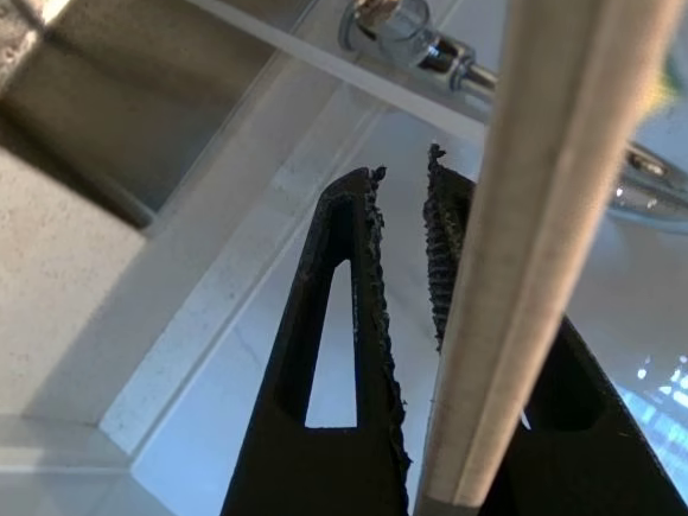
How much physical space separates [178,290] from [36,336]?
142mm

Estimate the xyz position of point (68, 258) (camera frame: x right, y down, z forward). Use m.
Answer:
(-0.184, -0.001, 0.503)

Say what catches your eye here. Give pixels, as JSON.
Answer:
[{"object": "board", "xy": [569, 148]}]

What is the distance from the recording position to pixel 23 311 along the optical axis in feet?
1.62

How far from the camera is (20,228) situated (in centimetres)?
45.2

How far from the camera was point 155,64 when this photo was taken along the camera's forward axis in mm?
632

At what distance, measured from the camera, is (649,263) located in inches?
23.04

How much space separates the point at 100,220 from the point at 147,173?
0.11 metres

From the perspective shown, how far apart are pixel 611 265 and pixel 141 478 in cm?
41.5

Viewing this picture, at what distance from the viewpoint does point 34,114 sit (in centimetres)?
63.6

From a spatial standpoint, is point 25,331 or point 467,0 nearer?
point 25,331

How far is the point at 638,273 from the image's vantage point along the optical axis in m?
0.59

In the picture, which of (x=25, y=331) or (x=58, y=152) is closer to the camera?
(x=25, y=331)

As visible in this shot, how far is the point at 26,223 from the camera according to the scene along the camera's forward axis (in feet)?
1.49

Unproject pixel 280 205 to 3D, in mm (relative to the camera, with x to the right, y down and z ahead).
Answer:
(-55, -45, 645)

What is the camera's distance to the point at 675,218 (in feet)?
1.39

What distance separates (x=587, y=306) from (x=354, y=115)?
245 mm
